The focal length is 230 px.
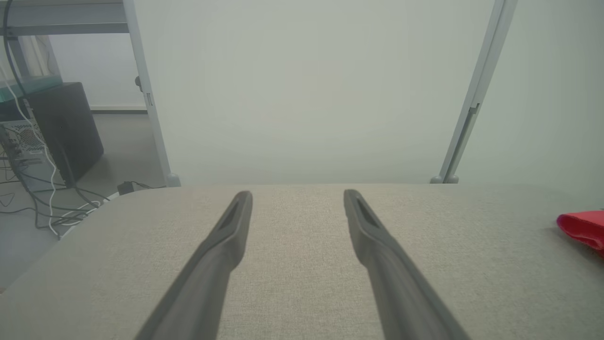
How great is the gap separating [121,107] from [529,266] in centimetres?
346.6

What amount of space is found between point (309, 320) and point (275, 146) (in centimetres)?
61.5

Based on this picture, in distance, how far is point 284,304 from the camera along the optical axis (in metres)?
0.252

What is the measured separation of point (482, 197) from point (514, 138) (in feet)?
1.780

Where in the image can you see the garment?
(583,228)

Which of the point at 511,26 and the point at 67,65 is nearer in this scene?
the point at 511,26

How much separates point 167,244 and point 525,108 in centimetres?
108.9

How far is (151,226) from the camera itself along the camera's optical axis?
0.364m

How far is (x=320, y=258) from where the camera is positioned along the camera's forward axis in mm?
309

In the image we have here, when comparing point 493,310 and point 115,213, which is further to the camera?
point 115,213

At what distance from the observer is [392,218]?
391 mm

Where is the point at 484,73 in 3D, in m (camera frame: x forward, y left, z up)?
(0.685, -0.560, 0.332)

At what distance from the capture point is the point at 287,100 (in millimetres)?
702

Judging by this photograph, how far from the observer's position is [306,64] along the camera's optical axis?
645 mm

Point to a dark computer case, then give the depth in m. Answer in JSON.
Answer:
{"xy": [66, 128], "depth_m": 1.234}

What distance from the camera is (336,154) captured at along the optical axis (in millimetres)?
809

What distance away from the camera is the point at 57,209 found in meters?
1.023

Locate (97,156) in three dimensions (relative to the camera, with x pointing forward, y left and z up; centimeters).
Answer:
(157.7, 144.8, 17.9)

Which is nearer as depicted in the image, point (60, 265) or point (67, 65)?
point (60, 265)
